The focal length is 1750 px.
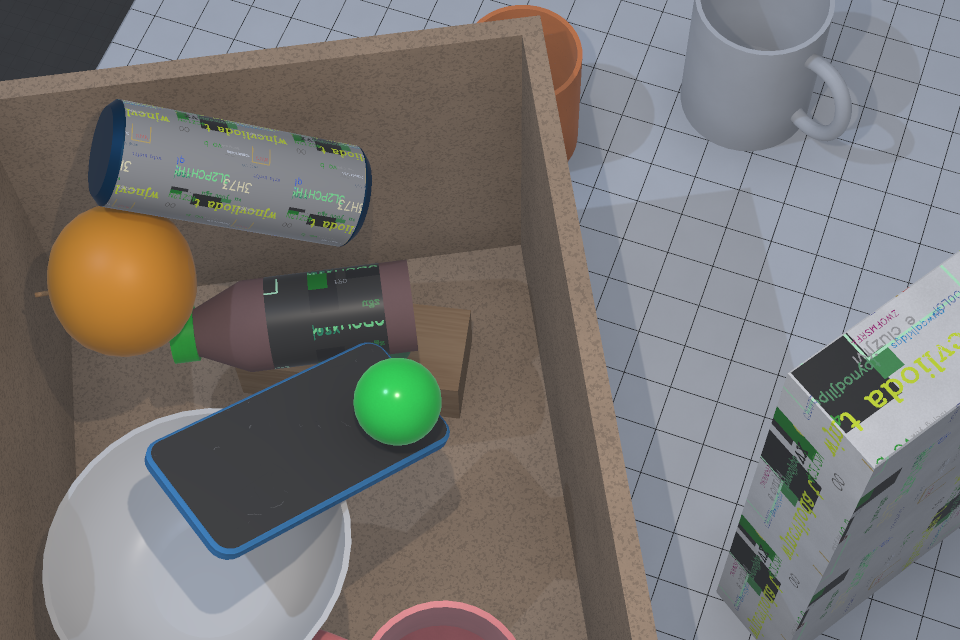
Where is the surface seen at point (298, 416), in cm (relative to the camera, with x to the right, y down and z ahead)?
(-8.9, 4.7, 85.8)

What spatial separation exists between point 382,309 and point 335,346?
3.2cm

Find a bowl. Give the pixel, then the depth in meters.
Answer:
[165, 570], 0.879 meters

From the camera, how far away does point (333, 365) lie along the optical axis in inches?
34.82

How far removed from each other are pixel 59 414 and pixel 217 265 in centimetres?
13.3

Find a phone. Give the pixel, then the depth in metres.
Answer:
(279, 456), 0.840 metres

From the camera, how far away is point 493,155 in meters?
0.989

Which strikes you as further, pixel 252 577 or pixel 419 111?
pixel 419 111

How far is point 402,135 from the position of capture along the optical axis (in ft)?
3.143

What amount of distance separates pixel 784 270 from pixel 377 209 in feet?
0.837

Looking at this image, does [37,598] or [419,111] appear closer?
[37,598]

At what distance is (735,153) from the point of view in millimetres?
1116

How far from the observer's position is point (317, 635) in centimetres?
83.1

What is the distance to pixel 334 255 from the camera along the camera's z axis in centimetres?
106.5

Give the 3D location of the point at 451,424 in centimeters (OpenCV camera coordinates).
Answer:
(-1.7, 6.1, 103.0)

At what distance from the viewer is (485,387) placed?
1041 millimetres

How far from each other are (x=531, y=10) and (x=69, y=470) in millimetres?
386

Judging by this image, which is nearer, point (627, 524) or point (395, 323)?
point (627, 524)

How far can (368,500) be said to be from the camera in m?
1.010
